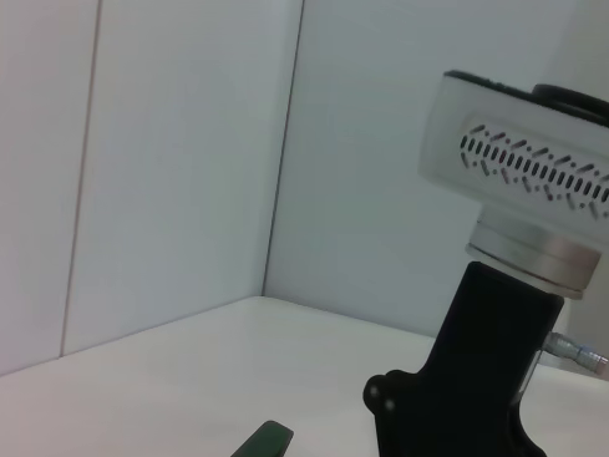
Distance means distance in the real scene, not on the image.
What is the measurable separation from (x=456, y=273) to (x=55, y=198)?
20.33 inches

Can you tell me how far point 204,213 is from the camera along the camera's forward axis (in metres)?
0.893

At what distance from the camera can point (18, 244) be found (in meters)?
0.628

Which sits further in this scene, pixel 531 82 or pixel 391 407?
pixel 531 82

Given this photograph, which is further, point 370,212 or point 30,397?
point 370,212

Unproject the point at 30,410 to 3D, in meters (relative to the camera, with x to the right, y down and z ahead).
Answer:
(-0.207, 0.137, 0.588)

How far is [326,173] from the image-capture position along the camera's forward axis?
103.0 centimetres

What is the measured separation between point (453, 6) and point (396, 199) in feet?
0.833

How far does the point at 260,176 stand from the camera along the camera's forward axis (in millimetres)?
1010

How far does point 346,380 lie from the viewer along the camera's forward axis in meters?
0.762

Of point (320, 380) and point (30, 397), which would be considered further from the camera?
point (320, 380)

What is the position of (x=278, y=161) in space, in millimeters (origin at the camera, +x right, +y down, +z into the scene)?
(-36, -93, 1051)

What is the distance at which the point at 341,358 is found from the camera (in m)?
0.836

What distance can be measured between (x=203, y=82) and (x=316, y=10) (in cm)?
25.7

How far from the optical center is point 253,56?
93.3 centimetres

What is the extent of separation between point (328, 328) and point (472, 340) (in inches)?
23.11

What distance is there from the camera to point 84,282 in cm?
71.2

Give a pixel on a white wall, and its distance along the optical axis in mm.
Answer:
[163, 103], 776 mm
